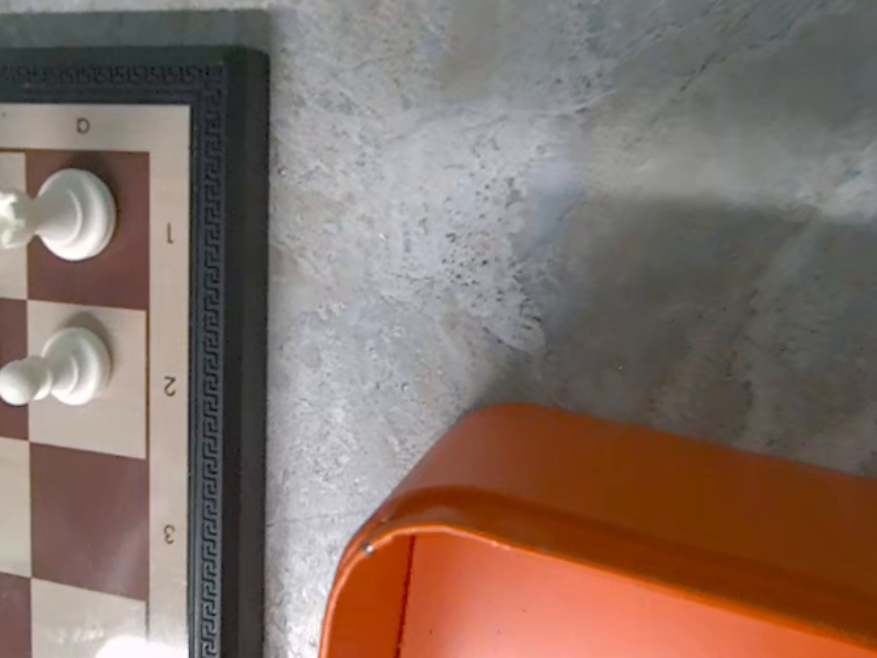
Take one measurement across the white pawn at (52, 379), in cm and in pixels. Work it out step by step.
True size ≈ 2.2 cm
Edge pixels: (15, 405), (104, 344)
Size in pixels = sqrt((104 - 15)^2 + (405 - 344)^2) = 108 px
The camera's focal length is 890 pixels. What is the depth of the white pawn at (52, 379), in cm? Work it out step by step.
Depth = focal length * true size / size in pixels = 890 * 2.2 / 108 = 18.1 cm
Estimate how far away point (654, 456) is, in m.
0.158
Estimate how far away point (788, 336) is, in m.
0.163
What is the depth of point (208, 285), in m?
0.185
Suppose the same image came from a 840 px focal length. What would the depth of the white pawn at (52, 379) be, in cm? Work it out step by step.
Depth = focal length * true size / size in pixels = 840 * 2.2 / 108 = 17.1 cm
